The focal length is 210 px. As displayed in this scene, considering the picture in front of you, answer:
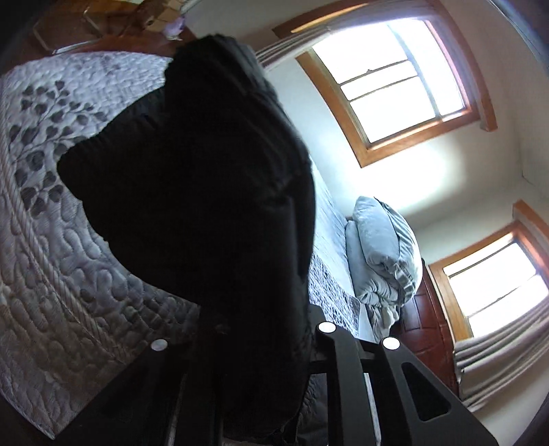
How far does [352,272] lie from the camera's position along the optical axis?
1112 millimetres

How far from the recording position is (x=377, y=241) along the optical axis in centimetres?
109.2

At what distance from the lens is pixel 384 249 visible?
1.036 metres

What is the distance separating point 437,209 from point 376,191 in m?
0.878

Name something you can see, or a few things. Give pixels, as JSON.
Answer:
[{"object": "held black fabric", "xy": [206, 192]}]

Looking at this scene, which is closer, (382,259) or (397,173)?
(382,259)

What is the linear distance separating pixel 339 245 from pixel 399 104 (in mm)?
1603

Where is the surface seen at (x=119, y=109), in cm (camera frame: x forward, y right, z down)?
(21.6, -24.0, -19.2)

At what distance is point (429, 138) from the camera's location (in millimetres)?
1518

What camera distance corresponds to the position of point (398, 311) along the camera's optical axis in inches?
49.01

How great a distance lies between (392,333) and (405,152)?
5.483ft

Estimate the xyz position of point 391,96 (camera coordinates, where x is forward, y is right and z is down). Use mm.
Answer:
(1471, 1123, -1313)

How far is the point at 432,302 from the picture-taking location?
133.6 centimetres

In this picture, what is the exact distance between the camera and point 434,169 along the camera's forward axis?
1690 mm

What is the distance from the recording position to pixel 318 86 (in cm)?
153.6

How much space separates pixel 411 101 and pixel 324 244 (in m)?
1.824

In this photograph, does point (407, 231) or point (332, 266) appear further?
point (407, 231)

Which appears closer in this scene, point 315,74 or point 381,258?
point 381,258
